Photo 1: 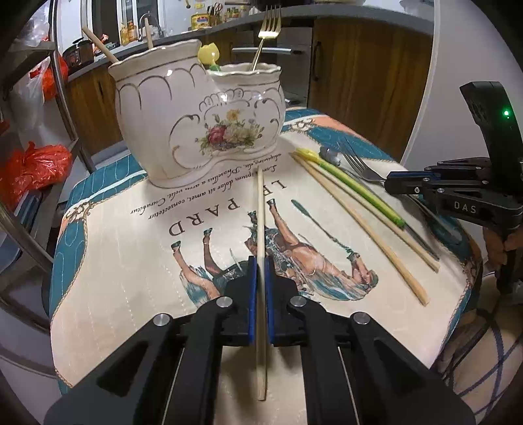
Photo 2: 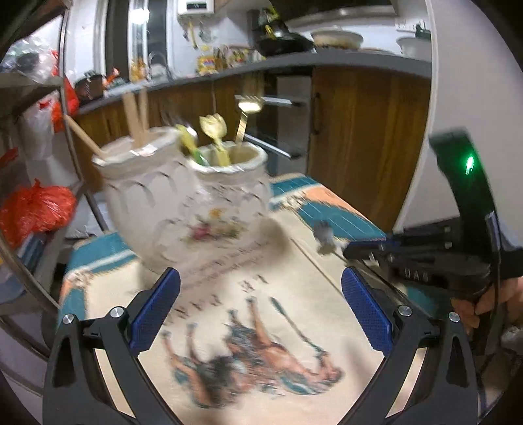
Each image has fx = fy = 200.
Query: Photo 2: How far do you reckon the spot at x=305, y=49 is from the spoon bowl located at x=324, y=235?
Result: Around 115 cm.
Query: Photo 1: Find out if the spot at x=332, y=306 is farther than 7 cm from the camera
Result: yep
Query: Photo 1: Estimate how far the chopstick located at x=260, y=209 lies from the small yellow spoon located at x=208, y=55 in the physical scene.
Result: Somewhere around 18 cm.
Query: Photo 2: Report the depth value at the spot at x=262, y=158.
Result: Close to 19 cm.
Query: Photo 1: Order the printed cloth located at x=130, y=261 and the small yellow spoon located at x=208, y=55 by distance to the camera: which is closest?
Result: the printed cloth
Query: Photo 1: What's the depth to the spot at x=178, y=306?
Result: It's about 11 cm away.
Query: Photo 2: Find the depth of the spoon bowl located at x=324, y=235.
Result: Close to 22 cm.
